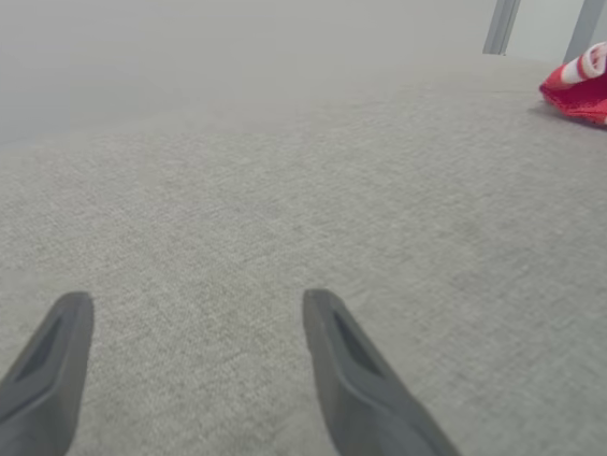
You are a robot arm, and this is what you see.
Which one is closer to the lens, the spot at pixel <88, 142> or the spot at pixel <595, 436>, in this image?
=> The spot at pixel <595, 436>.
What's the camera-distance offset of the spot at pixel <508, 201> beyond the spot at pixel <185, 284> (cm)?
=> Approximately 7.0 cm.
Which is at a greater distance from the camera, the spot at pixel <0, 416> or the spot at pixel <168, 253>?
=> The spot at pixel <168, 253>.
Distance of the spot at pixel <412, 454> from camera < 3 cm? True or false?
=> False.
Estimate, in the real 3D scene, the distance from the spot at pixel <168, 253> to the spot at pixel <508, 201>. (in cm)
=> Approximately 13.8 cm.
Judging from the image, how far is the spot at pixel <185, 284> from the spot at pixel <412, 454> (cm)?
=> Approximately 10.5 cm.
